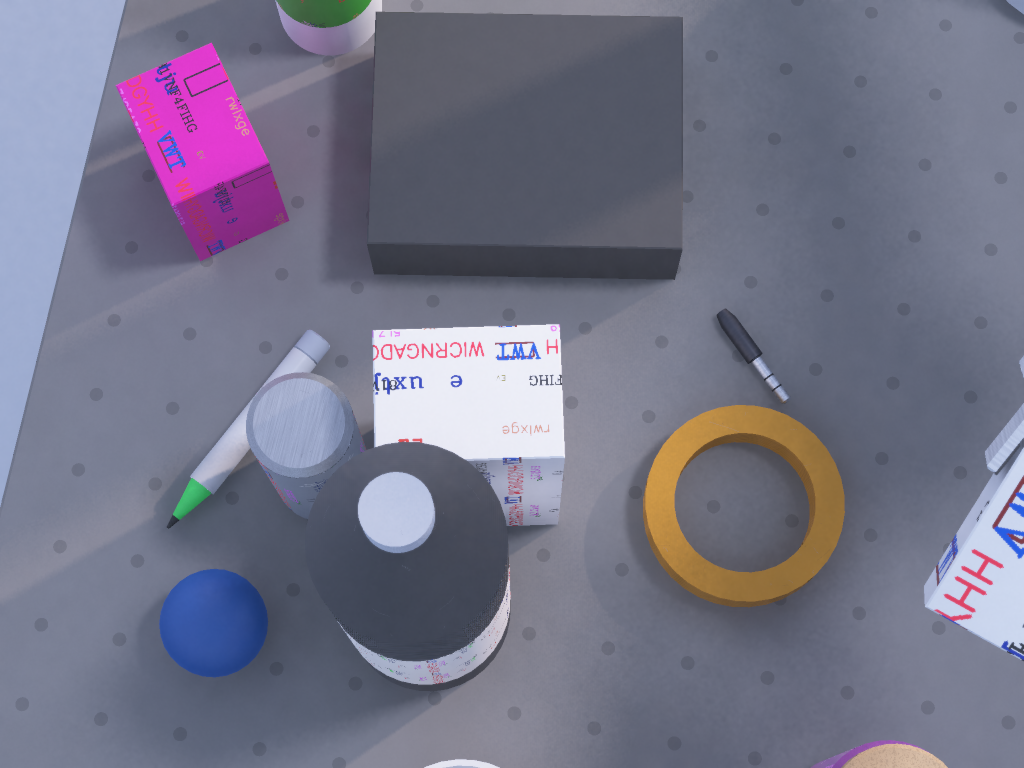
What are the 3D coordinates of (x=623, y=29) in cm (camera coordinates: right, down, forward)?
(6.1, -19.5, 113.5)

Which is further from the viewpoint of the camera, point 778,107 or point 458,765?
point 778,107

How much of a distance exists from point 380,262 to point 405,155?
0.063m

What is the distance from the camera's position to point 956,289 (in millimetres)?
1161

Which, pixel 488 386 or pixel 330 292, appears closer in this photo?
pixel 488 386

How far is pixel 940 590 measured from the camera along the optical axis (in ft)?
2.612

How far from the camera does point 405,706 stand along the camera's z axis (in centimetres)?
110.7

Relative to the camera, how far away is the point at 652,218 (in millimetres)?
1109

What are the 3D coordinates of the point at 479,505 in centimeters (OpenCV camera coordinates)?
(-1.4, 5.2, 87.8)

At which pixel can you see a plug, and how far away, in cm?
(750, 352), 114.2 cm

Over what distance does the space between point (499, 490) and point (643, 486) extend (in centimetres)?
13.4

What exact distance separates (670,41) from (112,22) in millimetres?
968

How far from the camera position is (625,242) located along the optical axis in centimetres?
110.6

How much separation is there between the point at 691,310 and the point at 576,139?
119mm

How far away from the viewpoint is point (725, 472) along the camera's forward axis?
113.7cm

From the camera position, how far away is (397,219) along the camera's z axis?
1110 millimetres

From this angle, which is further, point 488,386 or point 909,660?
point 909,660

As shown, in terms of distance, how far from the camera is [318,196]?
3.855ft
